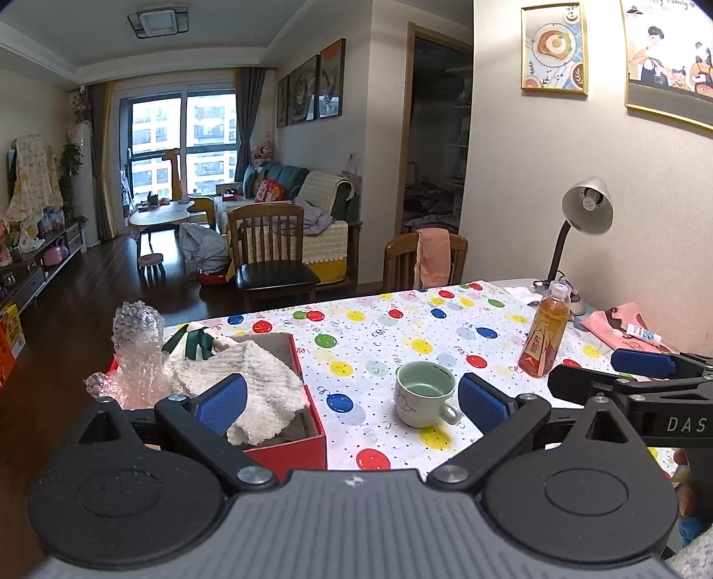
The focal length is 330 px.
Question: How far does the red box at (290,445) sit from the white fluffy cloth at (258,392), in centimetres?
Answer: approx. 8.7 cm

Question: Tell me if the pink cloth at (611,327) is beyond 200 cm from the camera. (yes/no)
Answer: no

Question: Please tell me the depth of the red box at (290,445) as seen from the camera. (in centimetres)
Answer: approx. 30.3 cm

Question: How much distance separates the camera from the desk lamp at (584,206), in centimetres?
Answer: approx. 65.7 cm

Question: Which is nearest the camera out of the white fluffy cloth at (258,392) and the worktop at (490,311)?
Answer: the white fluffy cloth

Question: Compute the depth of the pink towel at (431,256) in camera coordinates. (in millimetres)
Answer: approx. 1386 mm

